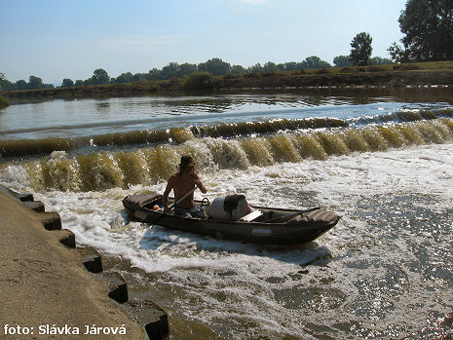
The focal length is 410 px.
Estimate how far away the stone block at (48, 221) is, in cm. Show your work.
Opposite edges: (40, 221), (61, 221)
Real span ~ 35.3 cm
Span in the image = 61 - 40 = 21 px
Depth = focal length * real span / span in the image = 410 * 35.3 / 21 = 689.2 cm
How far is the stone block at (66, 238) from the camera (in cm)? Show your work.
Opposite edges: (66, 229), (66, 246)
Real span ~ 26.7 cm
Span in the image = 246 - 229 = 17 px
Depth = focal length * real span / span in the image = 410 * 26.7 / 17 = 643.9 cm
